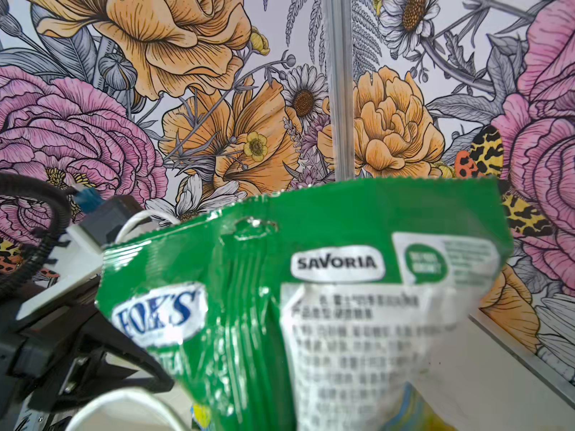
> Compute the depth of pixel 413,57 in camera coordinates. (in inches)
Pixel 413,57 sits about 15.9 in away.
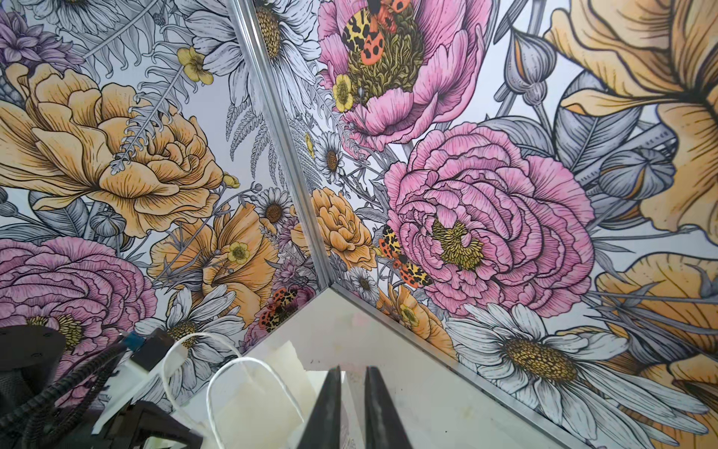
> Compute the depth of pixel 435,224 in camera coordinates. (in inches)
Pixel 435,224 sits about 18.2 in away.
